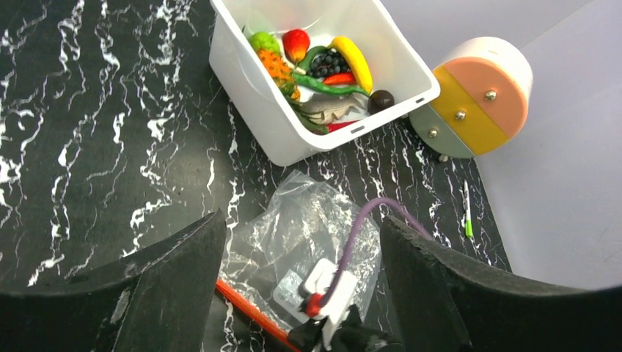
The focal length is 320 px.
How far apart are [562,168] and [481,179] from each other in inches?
7.25

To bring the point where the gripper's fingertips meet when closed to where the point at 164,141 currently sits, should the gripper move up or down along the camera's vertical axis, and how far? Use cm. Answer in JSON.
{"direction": "up", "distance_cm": 7.8}

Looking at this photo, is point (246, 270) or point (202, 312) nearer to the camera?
point (202, 312)

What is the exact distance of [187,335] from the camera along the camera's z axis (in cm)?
10.3

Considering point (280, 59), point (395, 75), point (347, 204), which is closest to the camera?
point (280, 59)

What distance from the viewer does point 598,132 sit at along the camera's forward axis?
71.6cm

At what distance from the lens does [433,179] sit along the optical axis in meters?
0.786

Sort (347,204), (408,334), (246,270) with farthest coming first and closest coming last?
(347,204), (246,270), (408,334)

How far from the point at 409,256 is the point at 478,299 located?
0.042 metres

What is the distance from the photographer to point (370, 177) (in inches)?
26.87

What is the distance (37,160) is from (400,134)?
0.705 m

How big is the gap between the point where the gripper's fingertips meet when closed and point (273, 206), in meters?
0.382

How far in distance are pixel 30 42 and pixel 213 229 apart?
0.537m

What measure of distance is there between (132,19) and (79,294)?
0.644 metres

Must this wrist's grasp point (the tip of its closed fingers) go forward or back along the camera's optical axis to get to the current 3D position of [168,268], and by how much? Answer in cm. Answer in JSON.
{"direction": "back", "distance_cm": 5.9}

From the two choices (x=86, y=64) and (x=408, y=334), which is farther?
(x=86, y=64)

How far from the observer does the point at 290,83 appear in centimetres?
55.4

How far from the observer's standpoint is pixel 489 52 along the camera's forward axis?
0.659 meters

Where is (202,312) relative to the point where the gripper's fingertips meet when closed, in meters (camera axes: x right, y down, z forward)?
(-0.037, 0.032, -0.030)

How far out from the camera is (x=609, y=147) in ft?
2.280

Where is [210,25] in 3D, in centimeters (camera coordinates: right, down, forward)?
(-19.3, -31.3, 64.0)

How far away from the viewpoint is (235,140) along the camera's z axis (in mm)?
558

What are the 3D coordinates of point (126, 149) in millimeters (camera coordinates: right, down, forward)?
(-263, -44, 463)

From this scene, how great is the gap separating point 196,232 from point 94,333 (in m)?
0.056

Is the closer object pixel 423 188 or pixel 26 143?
pixel 26 143

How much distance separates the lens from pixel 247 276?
0.475 meters

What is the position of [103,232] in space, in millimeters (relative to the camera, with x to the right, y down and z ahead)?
(-262, 70, 407)
